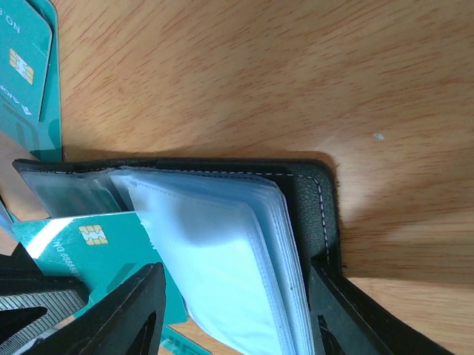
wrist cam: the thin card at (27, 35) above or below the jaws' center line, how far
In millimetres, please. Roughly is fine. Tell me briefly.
72mm up in the tool frame.
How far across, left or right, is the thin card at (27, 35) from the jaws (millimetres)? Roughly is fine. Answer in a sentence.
My estimate is 68mm to the left.
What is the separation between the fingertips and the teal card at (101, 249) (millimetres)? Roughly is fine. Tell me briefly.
Around 62mm to the teal card at (101, 249).
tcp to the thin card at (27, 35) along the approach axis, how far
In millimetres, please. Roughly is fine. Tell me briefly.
31mm forward.
